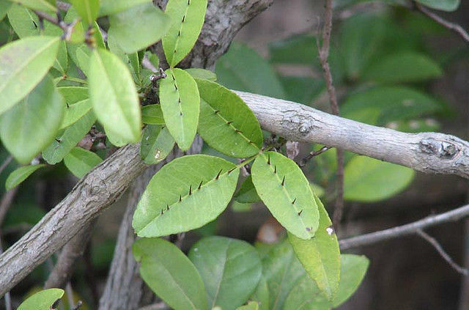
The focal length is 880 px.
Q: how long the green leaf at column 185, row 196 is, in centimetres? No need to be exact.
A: 7
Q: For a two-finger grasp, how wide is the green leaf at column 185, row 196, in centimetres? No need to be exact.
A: 4
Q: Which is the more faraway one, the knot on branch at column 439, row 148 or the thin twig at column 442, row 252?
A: thin twig
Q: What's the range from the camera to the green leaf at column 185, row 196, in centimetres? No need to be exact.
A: 49
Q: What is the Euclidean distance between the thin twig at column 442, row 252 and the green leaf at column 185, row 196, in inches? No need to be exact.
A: 10
